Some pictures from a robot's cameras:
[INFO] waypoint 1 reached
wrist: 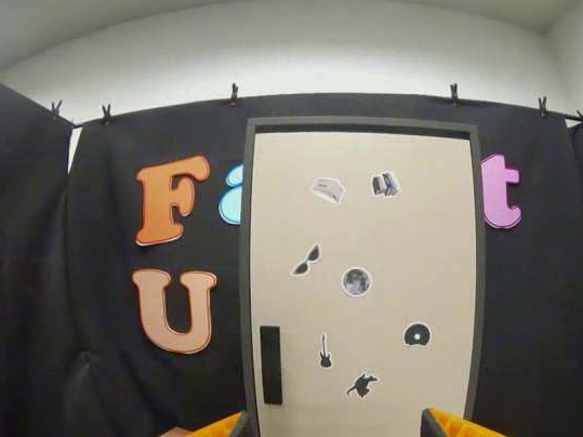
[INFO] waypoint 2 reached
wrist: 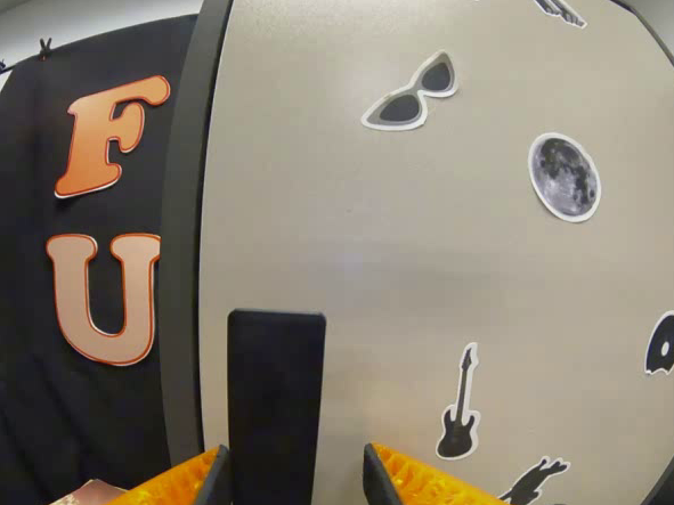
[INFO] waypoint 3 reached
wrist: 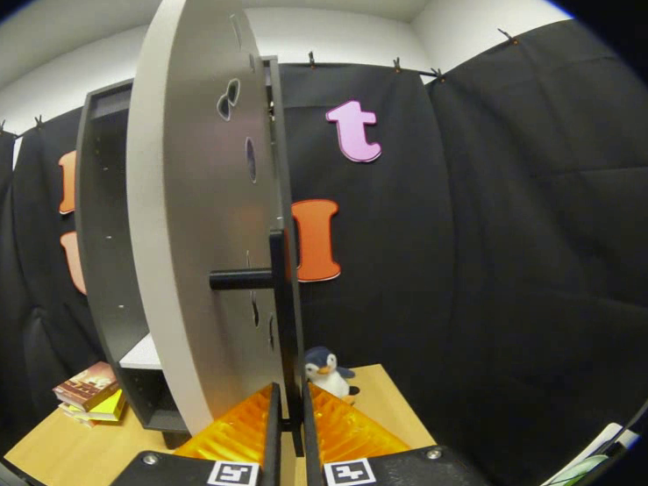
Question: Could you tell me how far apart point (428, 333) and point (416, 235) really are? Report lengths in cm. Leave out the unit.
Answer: 46

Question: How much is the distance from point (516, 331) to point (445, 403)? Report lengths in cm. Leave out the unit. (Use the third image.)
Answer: 55

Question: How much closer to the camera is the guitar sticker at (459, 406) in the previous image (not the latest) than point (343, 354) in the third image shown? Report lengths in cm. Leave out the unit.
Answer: 89

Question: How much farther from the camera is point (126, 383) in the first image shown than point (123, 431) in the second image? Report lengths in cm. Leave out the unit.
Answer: 42

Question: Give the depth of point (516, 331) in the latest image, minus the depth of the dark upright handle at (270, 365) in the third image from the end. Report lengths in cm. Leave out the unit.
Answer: 38

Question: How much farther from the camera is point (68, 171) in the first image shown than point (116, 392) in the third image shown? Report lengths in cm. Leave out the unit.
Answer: 63

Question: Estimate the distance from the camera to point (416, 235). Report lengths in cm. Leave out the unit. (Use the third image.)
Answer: 106

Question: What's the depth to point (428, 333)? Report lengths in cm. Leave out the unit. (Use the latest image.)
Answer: 108

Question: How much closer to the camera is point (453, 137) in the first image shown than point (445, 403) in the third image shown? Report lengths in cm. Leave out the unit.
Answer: 54

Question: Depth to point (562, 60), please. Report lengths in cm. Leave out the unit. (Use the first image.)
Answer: 145

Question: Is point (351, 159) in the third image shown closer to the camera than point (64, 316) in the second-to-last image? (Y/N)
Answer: N

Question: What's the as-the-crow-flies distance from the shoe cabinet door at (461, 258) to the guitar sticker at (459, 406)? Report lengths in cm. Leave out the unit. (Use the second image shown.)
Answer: 7

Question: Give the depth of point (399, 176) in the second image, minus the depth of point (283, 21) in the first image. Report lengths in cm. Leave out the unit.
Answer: -143

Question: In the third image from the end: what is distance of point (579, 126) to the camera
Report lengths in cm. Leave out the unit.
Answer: 107

